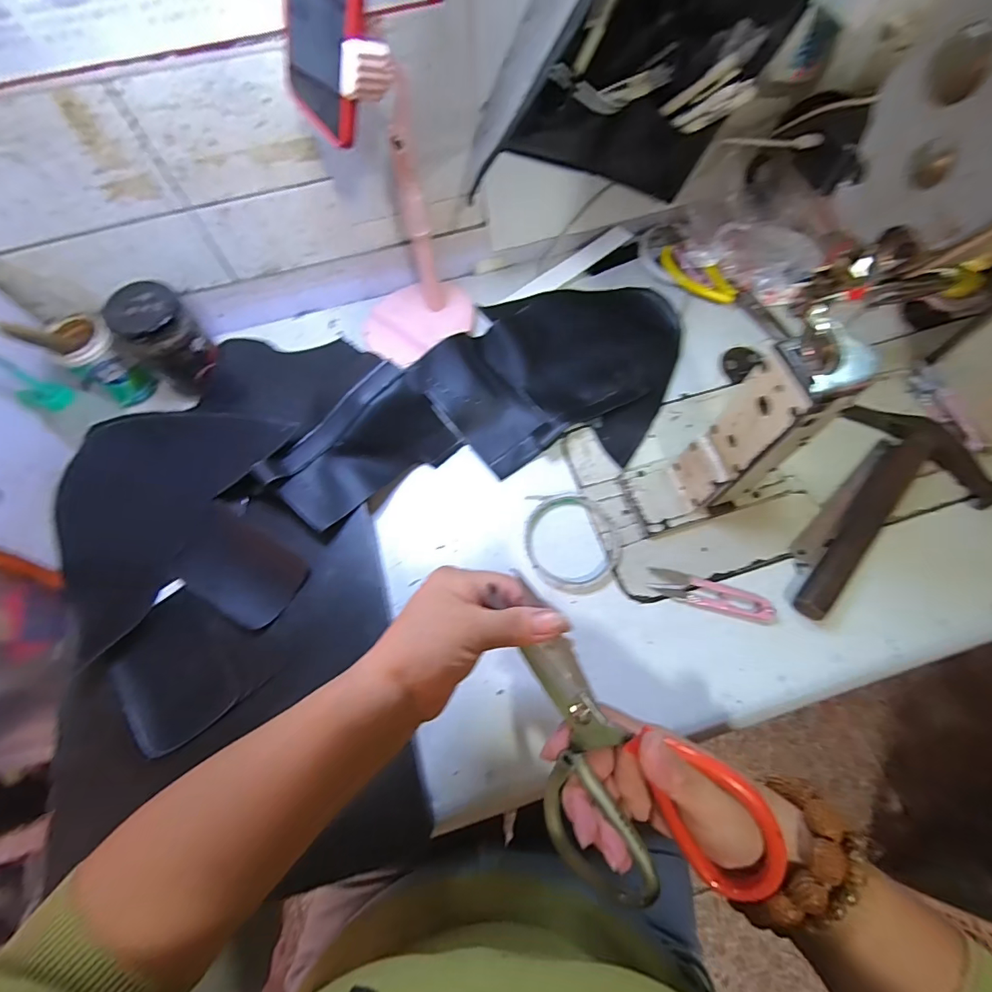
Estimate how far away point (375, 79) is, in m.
0.352
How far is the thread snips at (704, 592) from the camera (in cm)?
39.6
